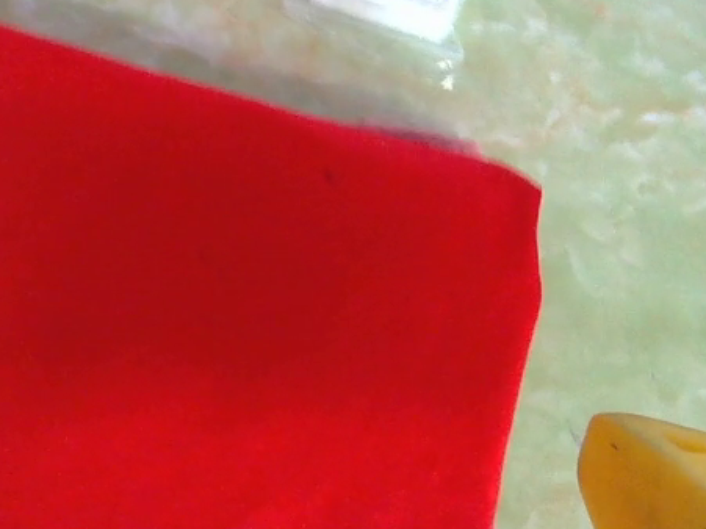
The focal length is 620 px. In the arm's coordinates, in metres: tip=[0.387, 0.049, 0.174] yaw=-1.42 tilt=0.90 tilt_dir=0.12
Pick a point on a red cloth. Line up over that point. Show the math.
Red cloth: pixel (223, 327)
Spot straight below the gripper: (257, 433)
Gap right in the picture: about -0.011 m
Gap up in the picture: about 0.028 m
Picture right, in the arm's axes = (cos(yaw), sin(yaw)) = (cos(-1.42), sin(-1.42)) = (0.150, -0.989)
Picture up, in the arm's axes = (-sin(yaw), cos(yaw)) = (0.989, 0.150)
Move = gap right * picture right + gap up * picture up = -0.011 * (0.150, -0.989) + 0.028 * (0.989, 0.150) = (0.026, 0.015) m
Goal = tip + move = (0.387, 0.049) + (0.026, 0.015) = (0.413, 0.064) m
Distance to move = sqrt(0.026^2 + 0.015^2) = 0.030 m
Lined up to begin with (within 0.02 m)? 0.030 >= 0.02, so no
